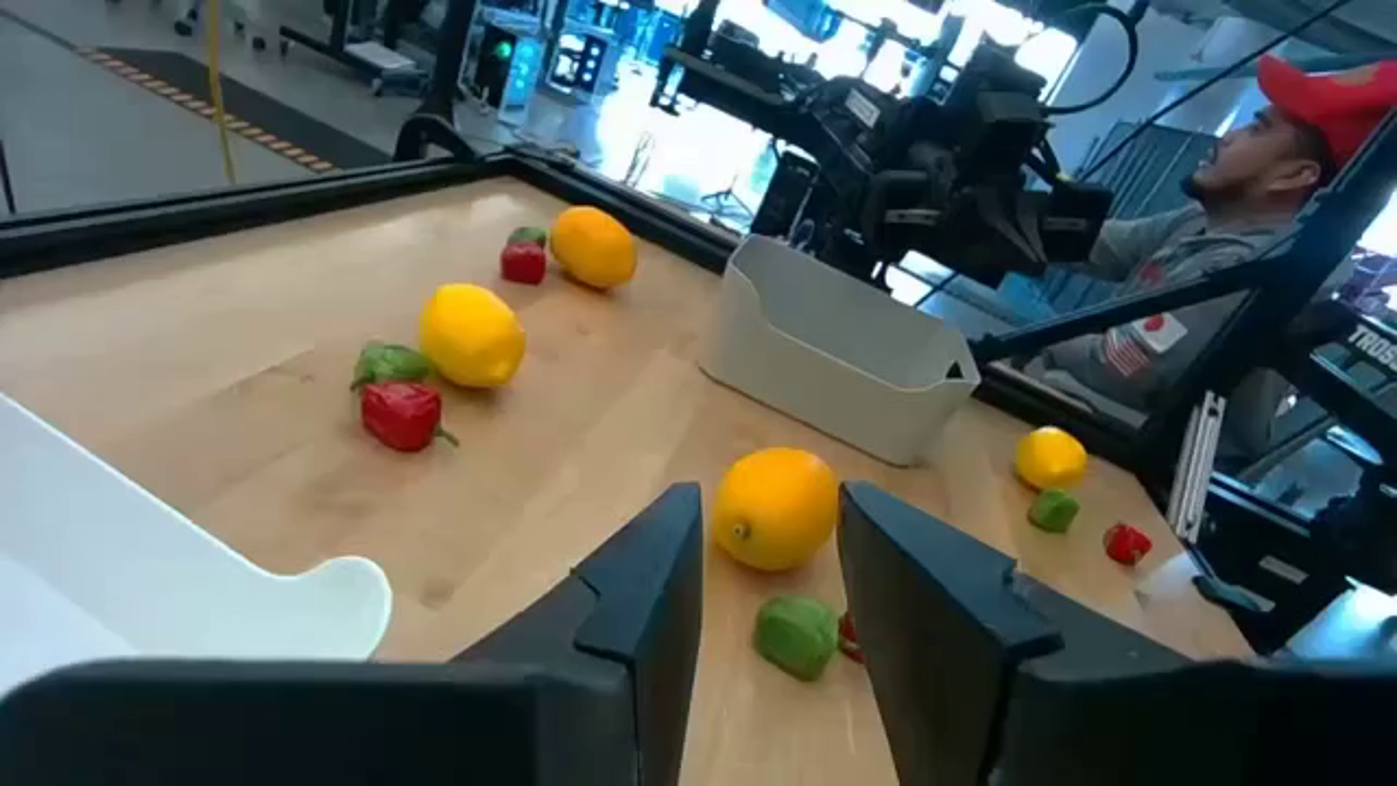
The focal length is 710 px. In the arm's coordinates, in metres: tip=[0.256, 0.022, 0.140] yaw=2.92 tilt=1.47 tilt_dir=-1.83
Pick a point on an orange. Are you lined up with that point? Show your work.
Orange: pixel (778, 507)
Spot straight below the gripper: below the picture
Offset right in the picture ≈ 0.067 m
Offset up in the picture ≈ 0.178 m
Picture right, in the arm's axes = (cos(yaw), sin(yaw)) = (cos(2.92), sin(2.92)) = (-0.976, 0.220)
Picture up, in the arm's axes = (-sin(yaw), cos(yaw)) = (-0.220, -0.976)
Move = offset right · picture right + offset up · picture up = 0.067 · (-0.976, 0.220) + 0.178 · (-0.220, -0.976) = (-0.105, -0.159) m
Target = tip + move = (0.256, 0.022) + (-0.105, -0.159) = (0.151, -0.137) m
Distance to move = √((-0.105)² + (-0.159)²) = 0.191 m
Lined up (within 0.02 m)? 0.191 ≥ 0.02, so no
